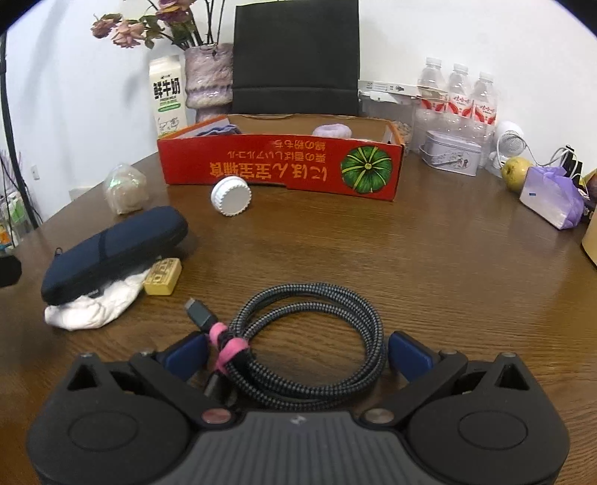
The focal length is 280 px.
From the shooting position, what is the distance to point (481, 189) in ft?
1.248

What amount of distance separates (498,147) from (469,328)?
47.3 cm

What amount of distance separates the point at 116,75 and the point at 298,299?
3.101 feet

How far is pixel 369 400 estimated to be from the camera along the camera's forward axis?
0.392ft

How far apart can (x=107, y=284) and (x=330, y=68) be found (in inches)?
19.16

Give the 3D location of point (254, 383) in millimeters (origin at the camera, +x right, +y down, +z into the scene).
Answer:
(-20, 52, 118)

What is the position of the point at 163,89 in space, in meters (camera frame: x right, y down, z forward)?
(-0.290, -0.383, 0.449)

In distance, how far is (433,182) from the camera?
1.247 ft

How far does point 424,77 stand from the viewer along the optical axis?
0.443 metres

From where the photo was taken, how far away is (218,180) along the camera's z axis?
0.347 metres

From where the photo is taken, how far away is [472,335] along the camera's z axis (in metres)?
0.158

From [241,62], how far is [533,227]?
590 millimetres

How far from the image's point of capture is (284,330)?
16.7 centimetres

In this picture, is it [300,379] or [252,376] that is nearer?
[252,376]

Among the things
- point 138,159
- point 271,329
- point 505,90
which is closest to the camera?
point 271,329

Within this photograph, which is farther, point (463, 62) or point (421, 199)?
point (463, 62)

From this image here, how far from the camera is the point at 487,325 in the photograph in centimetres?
16.4

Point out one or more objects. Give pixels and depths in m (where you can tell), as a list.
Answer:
- purple pouch (552, 201)
- crumpled clear bag (124, 188)
- crumpled white cloth (93, 305): 0.158 m
- yellow block (163, 277): 0.186 m
- red cardboard box (280, 164): 0.314 m
- navy zip case (111, 250): 0.172 m
